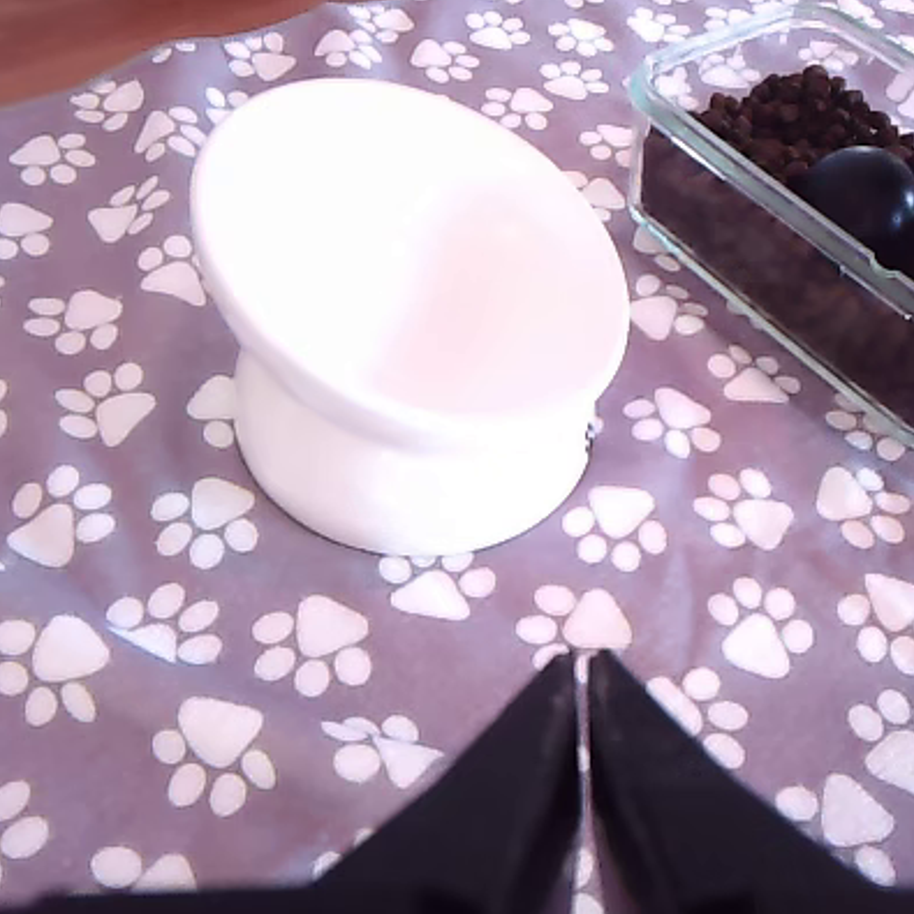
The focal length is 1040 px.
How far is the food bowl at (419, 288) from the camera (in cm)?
32.4
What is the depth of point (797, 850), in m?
0.084
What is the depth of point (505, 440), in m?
0.277
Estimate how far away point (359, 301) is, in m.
0.322
